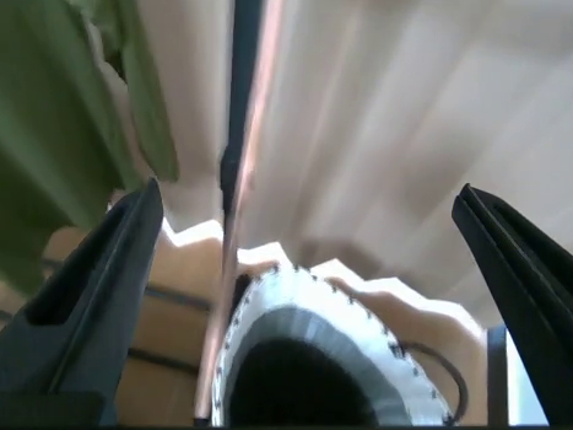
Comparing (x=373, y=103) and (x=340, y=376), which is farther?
(x=340, y=376)

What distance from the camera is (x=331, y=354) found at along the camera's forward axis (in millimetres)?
874

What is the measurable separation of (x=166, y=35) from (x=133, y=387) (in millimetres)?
798

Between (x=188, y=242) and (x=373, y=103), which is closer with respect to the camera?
(x=373, y=103)

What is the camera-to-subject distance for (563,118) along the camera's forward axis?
1.932 feet

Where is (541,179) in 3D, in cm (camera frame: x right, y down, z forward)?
(44.9, -6.2, 70.5)

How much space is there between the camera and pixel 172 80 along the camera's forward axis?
0.628m

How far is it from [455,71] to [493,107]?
9.7 cm

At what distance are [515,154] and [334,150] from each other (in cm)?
30.1

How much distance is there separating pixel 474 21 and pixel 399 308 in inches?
34.60

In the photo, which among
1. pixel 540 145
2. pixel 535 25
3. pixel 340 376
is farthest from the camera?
pixel 340 376

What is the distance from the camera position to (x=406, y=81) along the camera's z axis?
0.563 metres

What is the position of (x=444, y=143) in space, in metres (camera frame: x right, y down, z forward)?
(0.262, -0.119, 0.666)

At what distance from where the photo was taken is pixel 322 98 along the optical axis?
60.8cm

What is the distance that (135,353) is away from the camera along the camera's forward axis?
976mm

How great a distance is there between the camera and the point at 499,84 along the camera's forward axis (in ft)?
1.799

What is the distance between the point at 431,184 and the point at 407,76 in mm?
279

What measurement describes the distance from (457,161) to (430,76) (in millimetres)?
208

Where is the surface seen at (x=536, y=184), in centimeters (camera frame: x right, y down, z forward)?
(44.7, -5.4, 71.5)

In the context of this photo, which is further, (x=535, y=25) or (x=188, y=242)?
(x=188, y=242)

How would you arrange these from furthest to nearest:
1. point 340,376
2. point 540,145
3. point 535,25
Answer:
point 340,376 > point 540,145 > point 535,25

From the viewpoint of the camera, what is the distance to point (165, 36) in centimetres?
55.2

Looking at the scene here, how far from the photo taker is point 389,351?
69.3 centimetres
